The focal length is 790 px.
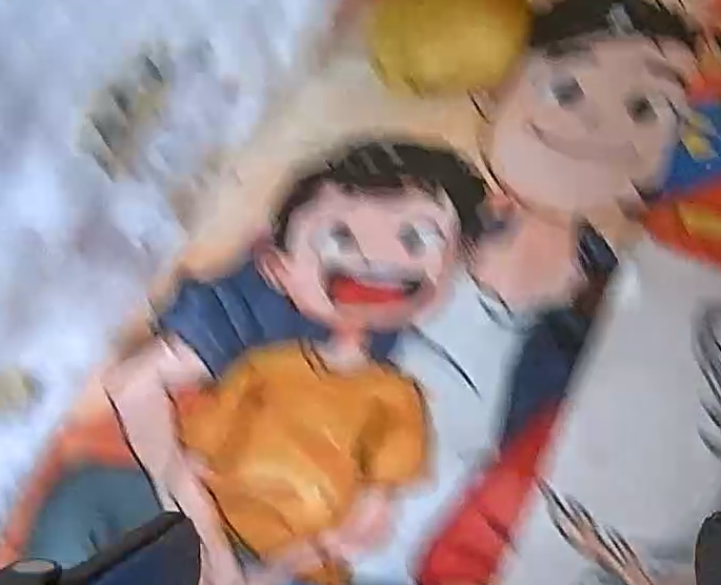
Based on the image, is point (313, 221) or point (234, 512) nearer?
point (234, 512)

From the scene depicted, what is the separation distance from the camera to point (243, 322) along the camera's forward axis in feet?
0.837

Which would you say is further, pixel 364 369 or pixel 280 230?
pixel 280 230

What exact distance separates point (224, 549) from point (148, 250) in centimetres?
8.9

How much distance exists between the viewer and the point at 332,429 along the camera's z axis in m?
0.233

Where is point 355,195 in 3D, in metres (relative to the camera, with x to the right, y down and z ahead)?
(-0.002, -0.034, 0.271)

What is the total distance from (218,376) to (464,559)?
0.318 feet

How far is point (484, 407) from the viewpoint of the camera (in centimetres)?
22.7

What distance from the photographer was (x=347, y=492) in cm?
22.3

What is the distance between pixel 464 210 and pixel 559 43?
0.085 m

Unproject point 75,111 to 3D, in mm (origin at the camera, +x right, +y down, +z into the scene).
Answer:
(-66, -41, 167)

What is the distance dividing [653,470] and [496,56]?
14.2 cm

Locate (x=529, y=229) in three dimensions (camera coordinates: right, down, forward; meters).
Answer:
(0.055, -0.021, 0.252)

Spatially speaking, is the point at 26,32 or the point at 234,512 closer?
the point at 26,32

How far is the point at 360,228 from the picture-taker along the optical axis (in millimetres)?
264

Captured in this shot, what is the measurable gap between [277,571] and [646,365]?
0.402 feet

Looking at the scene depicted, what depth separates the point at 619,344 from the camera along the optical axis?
0.217m

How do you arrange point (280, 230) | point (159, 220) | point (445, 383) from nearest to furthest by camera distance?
point (159, 220) < point (445, 383) < point (280, 230)

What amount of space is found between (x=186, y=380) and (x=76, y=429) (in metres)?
0.042

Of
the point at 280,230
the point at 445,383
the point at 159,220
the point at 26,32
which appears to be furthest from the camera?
the point at 280,230

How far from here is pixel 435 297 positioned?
9.74 inches

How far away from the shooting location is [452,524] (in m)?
0.213

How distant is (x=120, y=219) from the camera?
191 mm
